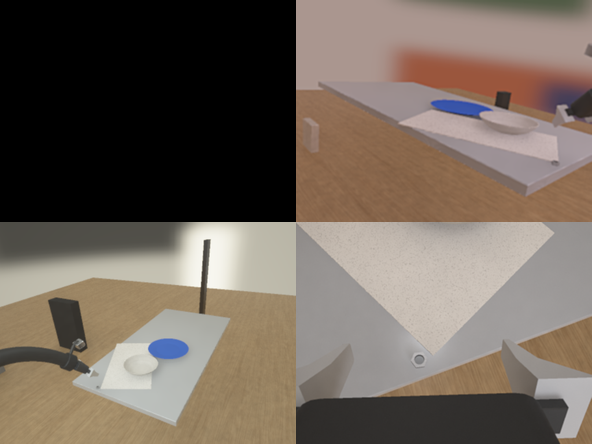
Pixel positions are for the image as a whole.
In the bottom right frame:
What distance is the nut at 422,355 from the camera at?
Estimated at 25.1 centimetres.

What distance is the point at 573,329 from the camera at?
Estimated at 114.6 centimetres.

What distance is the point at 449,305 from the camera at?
Estimated at 27.6 centimetres.

